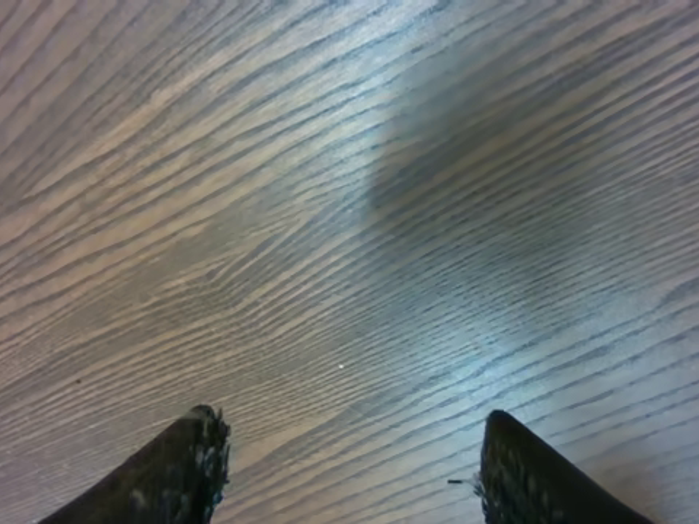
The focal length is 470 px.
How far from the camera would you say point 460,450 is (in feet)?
0.76

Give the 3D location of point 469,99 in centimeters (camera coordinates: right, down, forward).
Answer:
(4.3, -5.8, 16.8)

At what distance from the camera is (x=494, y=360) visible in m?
0.21

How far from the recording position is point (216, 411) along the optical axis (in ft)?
0.82

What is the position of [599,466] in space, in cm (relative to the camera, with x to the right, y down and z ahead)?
(11.8, 9.6, 21.9)

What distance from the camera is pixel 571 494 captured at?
0.203 ft

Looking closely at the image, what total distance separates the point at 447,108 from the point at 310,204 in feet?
0.21

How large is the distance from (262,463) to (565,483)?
223 mm

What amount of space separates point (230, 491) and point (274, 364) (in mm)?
97

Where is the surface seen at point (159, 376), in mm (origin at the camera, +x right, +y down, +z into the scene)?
(-99, 59, 247)

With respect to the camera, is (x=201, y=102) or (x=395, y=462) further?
(x=395, y=462)

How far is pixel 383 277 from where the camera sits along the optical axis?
0.20 metres

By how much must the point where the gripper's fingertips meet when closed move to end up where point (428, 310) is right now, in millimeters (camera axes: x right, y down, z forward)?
(32, -13, 109)

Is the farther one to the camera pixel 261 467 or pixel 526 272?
pixel 261 467

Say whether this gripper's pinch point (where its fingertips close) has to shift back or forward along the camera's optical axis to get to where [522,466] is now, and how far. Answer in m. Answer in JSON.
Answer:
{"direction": "back", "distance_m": 0.022}

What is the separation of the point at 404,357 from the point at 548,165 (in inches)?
4.02

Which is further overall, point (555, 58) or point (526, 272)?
point (526, 272)

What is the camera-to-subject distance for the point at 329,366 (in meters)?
0.22

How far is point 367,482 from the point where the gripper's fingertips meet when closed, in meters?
0.18

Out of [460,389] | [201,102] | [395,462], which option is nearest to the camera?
[201,102]

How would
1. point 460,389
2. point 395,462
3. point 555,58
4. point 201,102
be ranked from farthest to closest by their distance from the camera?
1. point 395,462
2. point 460,389
3. point 201,102
4. point 555,58

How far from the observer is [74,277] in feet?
0.76

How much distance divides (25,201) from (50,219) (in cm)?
1.4

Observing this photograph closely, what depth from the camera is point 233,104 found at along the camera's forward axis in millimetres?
184

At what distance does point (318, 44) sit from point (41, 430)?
270 mm

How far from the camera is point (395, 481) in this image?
9.67 inches

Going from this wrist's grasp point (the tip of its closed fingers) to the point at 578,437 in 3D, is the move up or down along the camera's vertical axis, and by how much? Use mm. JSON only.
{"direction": "down", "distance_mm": 46}
